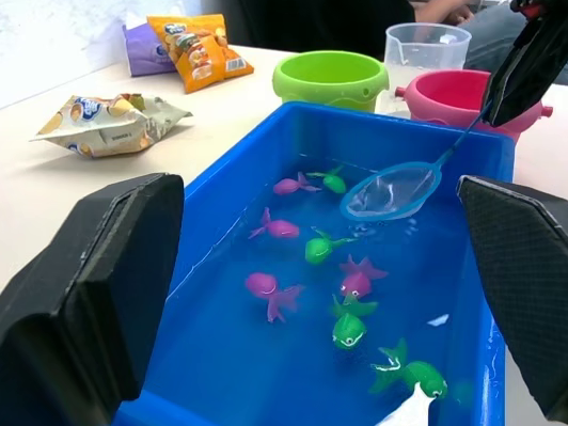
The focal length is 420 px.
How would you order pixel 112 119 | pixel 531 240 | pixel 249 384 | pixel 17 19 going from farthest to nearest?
pixel 17 19 → pixel 112 119 → pixel 249 384 → pixel 531 240

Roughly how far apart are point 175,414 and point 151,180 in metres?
0.112

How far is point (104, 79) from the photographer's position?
697 millimetres

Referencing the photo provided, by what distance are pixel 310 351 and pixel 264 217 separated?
0.134 metres

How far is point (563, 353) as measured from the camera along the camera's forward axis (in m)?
0.063

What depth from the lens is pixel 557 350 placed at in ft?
0.210

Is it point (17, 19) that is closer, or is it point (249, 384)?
point (249, 384)

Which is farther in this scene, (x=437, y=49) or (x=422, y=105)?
(x=437, y=49)

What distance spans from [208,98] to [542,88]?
17.88 inches

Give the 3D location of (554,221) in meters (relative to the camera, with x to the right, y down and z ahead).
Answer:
(0.044, 0.001, 0.066)

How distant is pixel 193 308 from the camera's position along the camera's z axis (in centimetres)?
27.2

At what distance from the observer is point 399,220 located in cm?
33.8

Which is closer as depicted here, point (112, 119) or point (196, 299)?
point (196, 299)

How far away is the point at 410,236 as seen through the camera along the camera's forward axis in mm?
320

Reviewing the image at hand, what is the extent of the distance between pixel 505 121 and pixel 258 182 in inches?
7.59

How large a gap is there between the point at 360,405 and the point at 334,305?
2.61 inches

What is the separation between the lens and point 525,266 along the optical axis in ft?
0.235

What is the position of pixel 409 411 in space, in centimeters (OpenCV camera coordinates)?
(6.0, 9.5, 19.9)

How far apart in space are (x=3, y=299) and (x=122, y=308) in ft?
0.050

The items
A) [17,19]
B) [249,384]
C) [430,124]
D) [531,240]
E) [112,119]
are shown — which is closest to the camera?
[531,240]

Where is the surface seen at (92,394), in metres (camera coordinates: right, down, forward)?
(-0.029, 0.028, 0.064)

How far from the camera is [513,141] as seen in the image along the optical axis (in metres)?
0.282

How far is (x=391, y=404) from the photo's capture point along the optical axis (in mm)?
212
